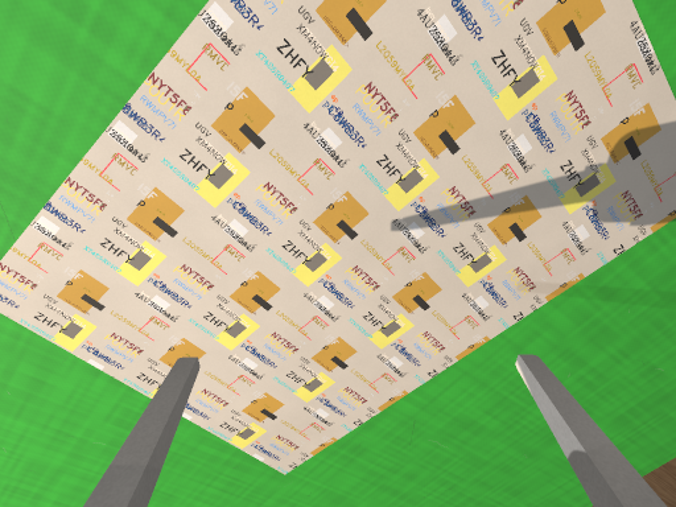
The surface at (345, 408) sits 0.240 m from the camera.
From the lens, the surface at (21, 337) is about 0.201 m away.
Measured from the camera, the closer of the surface at (388, 227) and the surface at (369, 65) is the surface at (369, 65).
The surface at (318, 371) is at a depth of 0.224 m.
Measured in 3D, the distance from the surface at (431, 276) to the surface at (318, 371) is 0.086 m.
The direct distance between the surface at (218, 376) and the surface at (388, 227) works out to 0.131 m.
Judging by eye, the surface at (431, 276) is 0.198 m from the camera.
